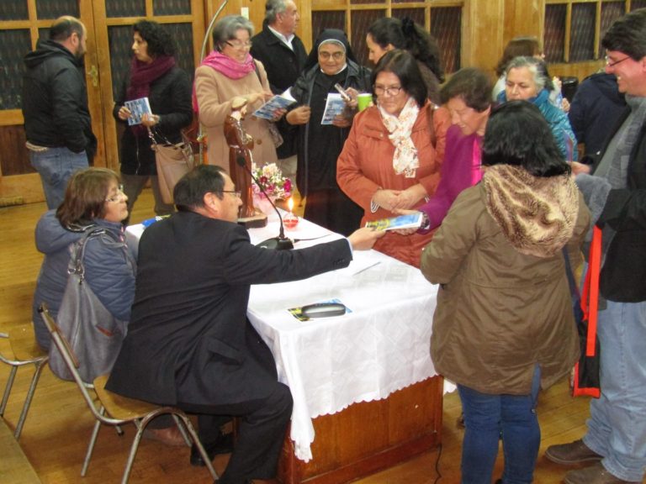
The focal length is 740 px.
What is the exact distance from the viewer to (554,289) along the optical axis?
215cm

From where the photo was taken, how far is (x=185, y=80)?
15.1 ft

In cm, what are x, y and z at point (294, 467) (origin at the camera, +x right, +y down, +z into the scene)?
(-10, 77, 253)

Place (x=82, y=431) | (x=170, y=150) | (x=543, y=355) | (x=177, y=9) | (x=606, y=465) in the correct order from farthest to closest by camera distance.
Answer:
(x=177, y=9)
(x=170, y=150)
(x=82, y=431)
(x=606, y=465)
(x=543, y=355)

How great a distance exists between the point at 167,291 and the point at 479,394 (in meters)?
1.01

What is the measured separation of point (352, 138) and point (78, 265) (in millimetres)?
1238

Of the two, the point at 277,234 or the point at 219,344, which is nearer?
the point at 219,344

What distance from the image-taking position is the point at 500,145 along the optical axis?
2.02 meters

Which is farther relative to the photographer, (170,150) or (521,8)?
(521,8)

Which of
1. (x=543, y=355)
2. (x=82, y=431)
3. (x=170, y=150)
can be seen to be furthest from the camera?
(x=170, y=150)

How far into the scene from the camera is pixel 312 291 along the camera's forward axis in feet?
8.68

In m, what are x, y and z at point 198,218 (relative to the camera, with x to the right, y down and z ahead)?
(-0.39, -0.07, 2.37)

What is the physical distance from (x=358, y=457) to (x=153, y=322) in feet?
2.92

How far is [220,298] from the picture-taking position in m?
2.35

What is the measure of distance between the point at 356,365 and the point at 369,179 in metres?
0.96

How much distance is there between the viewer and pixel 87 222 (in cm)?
285

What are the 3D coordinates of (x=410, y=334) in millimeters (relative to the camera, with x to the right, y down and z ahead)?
(296, 316, 2527)

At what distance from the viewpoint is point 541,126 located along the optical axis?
6.59ft

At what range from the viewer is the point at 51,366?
268 cm

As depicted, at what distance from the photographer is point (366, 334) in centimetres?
244

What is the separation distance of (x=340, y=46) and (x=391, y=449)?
216cm

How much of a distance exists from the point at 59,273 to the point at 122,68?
3845 millimetres

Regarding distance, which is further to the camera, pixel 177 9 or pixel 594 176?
pixel 177 9
